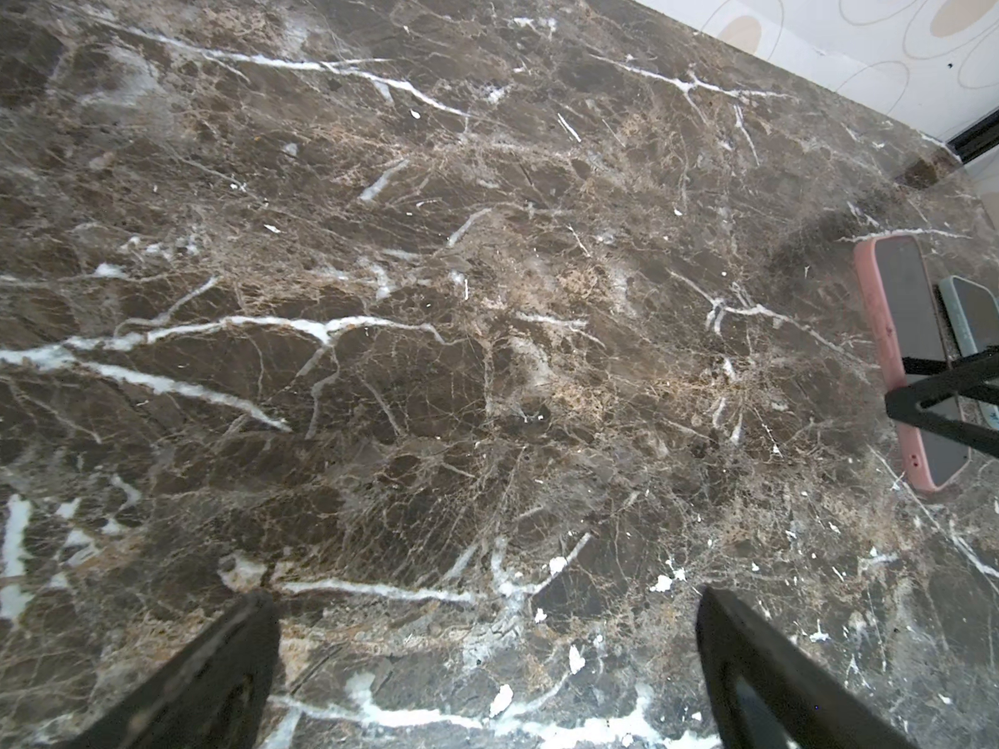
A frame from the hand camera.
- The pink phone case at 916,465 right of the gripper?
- yes
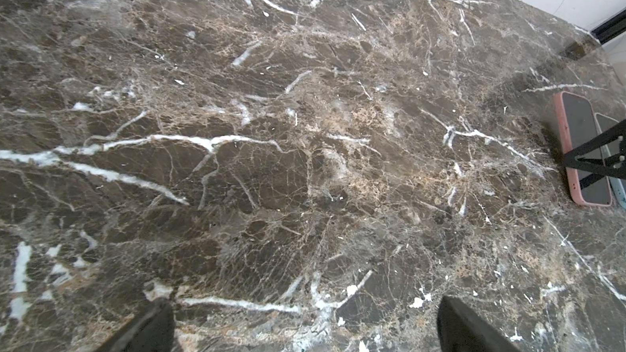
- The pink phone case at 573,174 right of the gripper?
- yes
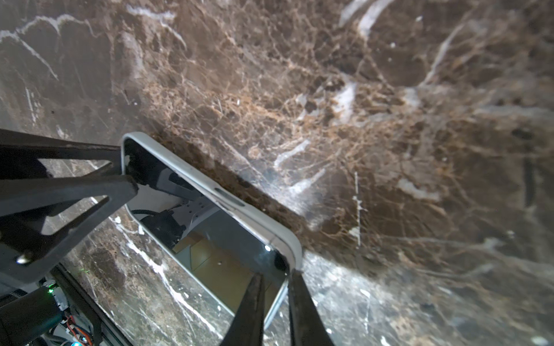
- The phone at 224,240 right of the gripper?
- no
